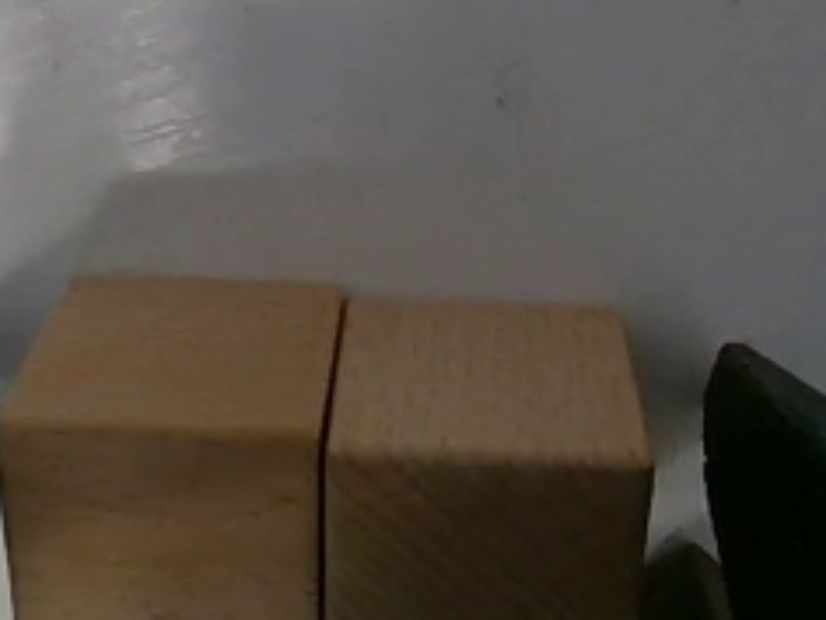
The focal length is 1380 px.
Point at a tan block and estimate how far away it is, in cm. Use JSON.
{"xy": [159, 425], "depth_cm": 12.6}
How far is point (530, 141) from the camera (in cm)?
14.2
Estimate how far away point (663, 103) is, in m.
0.140
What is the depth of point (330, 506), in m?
0.126
